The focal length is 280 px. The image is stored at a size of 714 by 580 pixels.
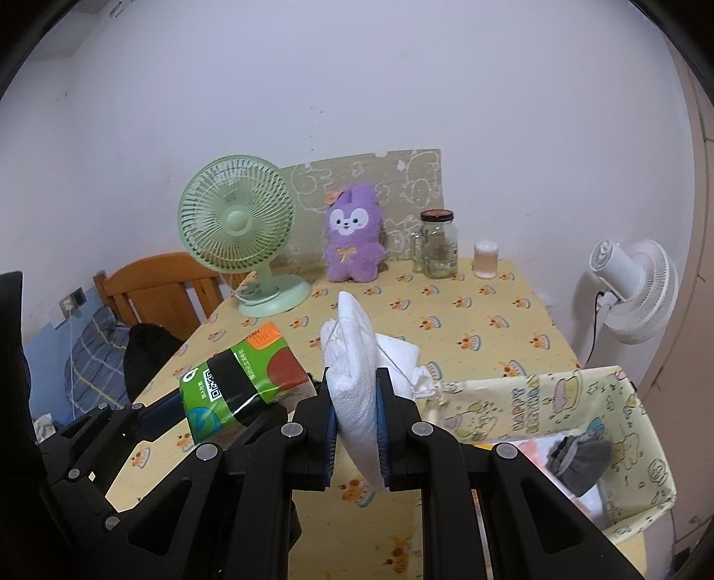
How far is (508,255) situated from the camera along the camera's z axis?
2.112 feet

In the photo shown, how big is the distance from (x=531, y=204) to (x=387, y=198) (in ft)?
1.244

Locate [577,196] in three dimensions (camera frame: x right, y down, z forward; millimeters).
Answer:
(600, -297, 514)

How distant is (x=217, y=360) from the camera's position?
14.3 cm

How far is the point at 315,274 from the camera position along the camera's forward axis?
0.703 meters

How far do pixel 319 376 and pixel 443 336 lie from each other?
0.197 meters

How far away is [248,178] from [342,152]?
0.284 metres

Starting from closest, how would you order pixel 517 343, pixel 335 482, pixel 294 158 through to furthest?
1. pixel 335 482
2. pixel 517 343
3. pixel 294 158

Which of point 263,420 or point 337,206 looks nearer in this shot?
point 263,420

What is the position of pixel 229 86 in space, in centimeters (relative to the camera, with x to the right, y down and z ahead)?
(-34.0, -59.7, 50.6)

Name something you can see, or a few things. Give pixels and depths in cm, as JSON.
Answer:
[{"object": "table", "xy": [527, 312], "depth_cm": 42.4}, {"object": "folded white cloth", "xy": [357, 379], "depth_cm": 10.1}, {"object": "printed fabric bin", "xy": [558, 402], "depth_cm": 18.6}]

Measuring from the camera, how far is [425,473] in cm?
6.5

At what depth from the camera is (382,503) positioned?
20.9cm

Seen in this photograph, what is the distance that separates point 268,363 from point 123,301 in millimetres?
1312

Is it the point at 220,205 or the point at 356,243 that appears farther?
the point at 356,243

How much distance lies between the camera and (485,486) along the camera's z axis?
63 millimetres

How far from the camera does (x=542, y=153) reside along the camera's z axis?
48.7cm

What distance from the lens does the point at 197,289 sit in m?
0.830
